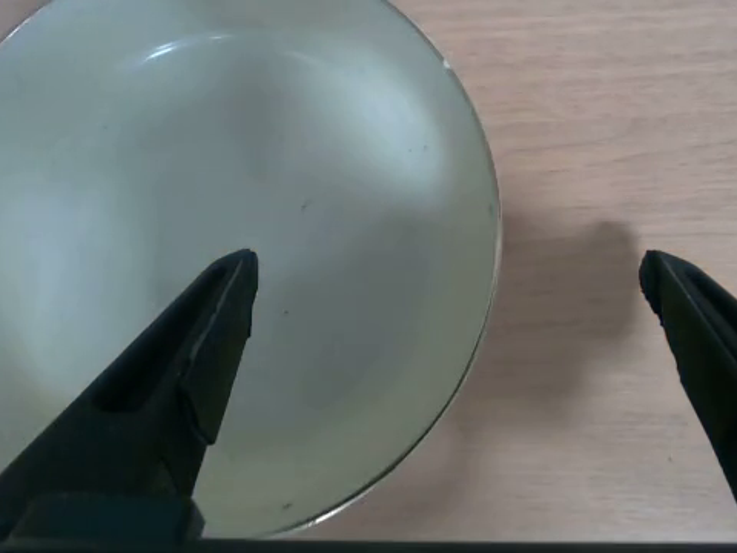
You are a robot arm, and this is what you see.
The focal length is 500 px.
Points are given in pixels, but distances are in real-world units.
d(the spot at pixel (152, 83), the spot at pixel (194, 134)) - 2 cm
the spot at pixel (152, 83) depth (from camera) - 16 cm
the small bowl at (157, 231) camera depth - 16 cm
depth of the spot at pixel (261, 148) - 16 cm
larger camera distance the spot at pixel (699, 249) or the spot at pixel (327, 89) - the spot at pixel (327, 89)
